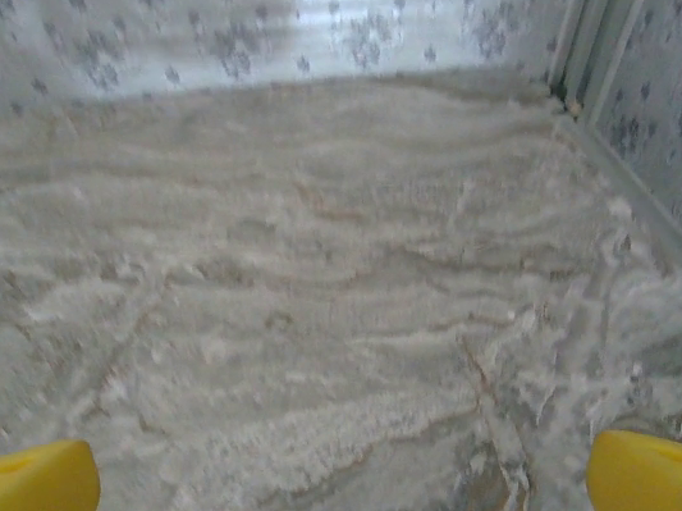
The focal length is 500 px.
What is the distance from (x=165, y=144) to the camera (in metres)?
0.394

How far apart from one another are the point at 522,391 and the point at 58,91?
447 mm

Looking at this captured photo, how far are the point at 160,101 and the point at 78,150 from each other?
8.8 cm

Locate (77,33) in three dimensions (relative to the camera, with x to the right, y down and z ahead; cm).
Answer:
(-21.8, -18.3, 41.3)

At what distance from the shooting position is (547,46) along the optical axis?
0.470m

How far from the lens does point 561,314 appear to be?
268 millimetres

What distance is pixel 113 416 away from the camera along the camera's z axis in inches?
9.08

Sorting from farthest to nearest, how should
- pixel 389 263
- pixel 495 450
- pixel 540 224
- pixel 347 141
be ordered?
pixel 347 141 → pixel 540 224 → pixel 389 263 → pixel 495 450

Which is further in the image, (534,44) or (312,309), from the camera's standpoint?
(534,44)

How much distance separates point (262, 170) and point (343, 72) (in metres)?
0.156

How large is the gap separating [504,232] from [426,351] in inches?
4.16

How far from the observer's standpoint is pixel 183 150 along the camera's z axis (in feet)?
1.273

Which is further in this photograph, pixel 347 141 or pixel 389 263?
pixel 347 141

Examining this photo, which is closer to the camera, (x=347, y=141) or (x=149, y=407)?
(x=149, y=407)

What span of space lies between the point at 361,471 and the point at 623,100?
0.388m

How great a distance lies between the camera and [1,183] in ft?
1.191

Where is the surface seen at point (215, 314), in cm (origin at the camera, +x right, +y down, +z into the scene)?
(-6.9, 3.2, 27.3)

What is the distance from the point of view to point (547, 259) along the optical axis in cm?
29.7

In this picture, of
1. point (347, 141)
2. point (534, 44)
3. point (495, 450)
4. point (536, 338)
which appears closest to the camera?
point (495, 450)

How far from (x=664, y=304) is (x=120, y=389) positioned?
28.9 centimetres

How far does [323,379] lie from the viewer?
0.243m

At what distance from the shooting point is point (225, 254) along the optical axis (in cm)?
30.6

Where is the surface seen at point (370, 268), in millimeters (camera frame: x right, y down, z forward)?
(17, 8, 295)
